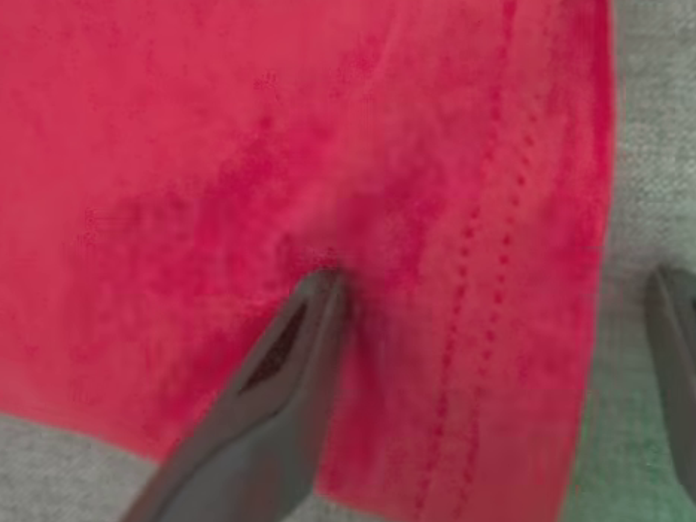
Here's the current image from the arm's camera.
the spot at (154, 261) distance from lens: 0.11 m
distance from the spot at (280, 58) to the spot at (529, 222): 0.04 m
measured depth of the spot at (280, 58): 0.11 m
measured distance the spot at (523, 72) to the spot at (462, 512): 0.06 m
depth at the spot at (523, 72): 0.09 m
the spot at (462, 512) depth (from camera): 0.10 m
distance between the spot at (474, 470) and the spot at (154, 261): 0.05 m
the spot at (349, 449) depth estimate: 0.11 m
